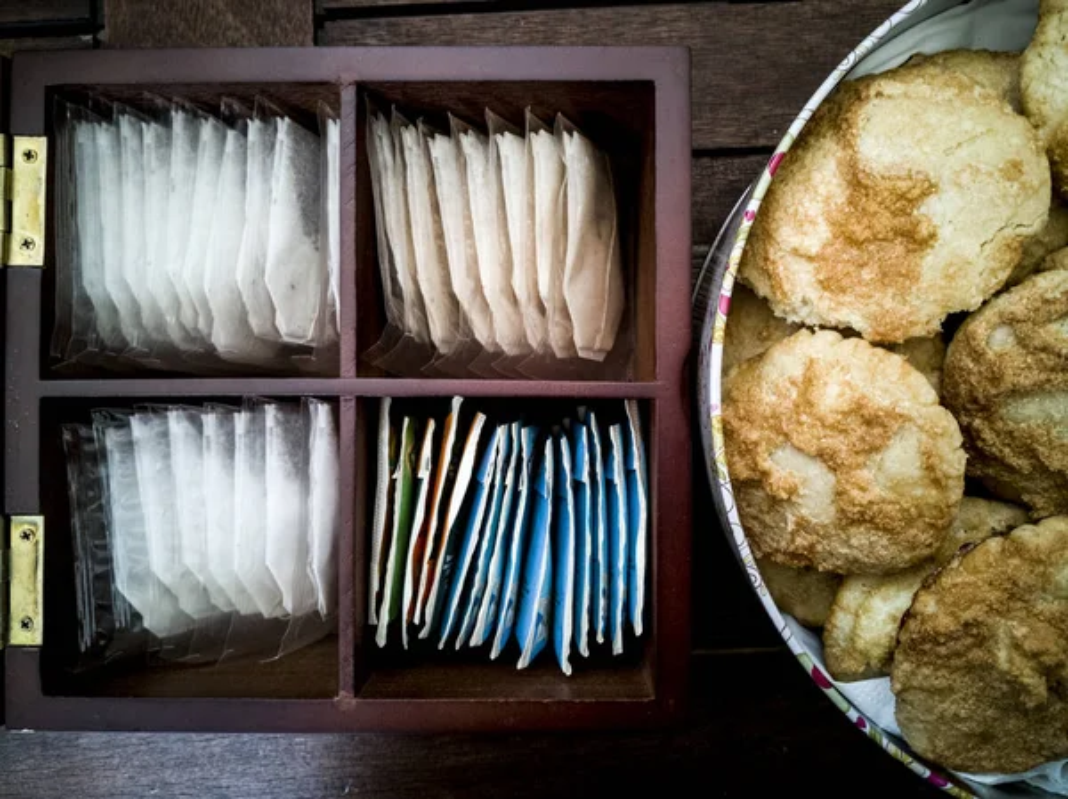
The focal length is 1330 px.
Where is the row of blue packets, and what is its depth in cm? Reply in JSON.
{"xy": [511, 532], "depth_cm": 35.5}
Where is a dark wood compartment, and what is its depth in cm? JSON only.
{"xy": [143, 664], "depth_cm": 37.4}
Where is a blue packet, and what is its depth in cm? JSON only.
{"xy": [565, 557], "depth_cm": 35.5}
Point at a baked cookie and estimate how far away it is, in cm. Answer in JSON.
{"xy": [898, 207], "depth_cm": 32.8}
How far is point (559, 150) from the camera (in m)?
0.358
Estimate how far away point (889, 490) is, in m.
0.330
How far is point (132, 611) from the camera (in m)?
0.375
